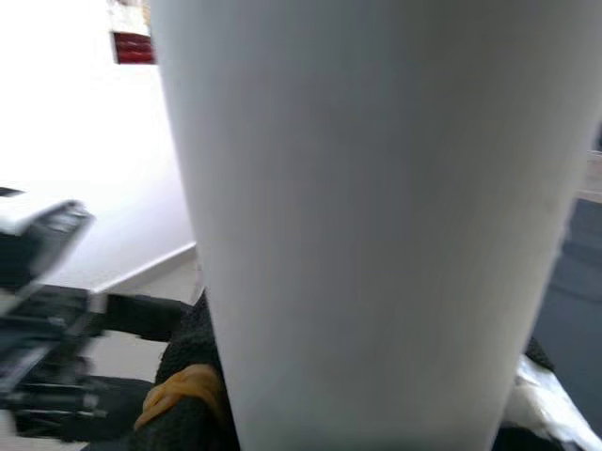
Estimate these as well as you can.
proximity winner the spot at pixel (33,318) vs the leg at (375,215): The leg at (375,215).
